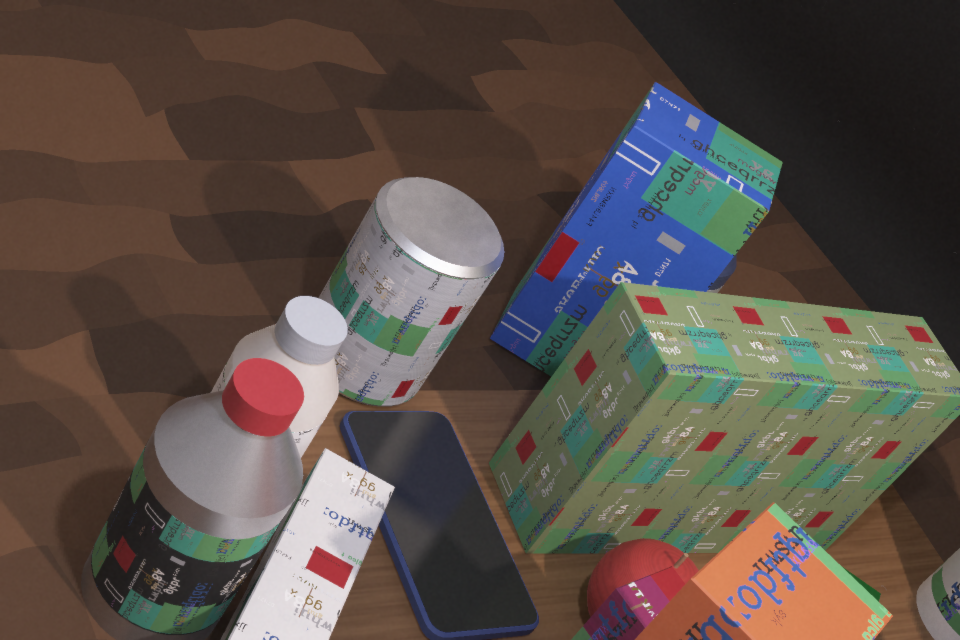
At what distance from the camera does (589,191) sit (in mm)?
869

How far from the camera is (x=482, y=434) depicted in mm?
877

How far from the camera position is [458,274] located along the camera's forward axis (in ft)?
2.579

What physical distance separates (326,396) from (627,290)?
16.4 centimetres

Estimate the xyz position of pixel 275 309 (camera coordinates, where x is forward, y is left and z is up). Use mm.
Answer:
(874, 115, 6)

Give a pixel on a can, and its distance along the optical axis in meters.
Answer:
[408,286], 0.790 meters

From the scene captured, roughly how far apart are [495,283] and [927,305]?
1.452 feet

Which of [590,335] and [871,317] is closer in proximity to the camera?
[590,335]

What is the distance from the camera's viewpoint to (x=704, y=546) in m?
0.888

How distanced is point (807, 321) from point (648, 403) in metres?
0.129

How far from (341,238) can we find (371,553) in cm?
24.1

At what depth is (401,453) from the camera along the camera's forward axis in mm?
823

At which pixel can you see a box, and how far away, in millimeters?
(642, 224), 869 millimeters

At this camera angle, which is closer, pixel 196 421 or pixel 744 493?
pixel 196 421

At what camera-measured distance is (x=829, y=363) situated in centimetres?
81.3

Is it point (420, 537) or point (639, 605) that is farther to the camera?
point (420, 537)

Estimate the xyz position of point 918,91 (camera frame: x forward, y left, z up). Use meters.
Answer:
(1.248, -0.352, 0.183)

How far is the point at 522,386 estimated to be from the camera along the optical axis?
92.8 centimetres

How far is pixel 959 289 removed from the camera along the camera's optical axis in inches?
48.58
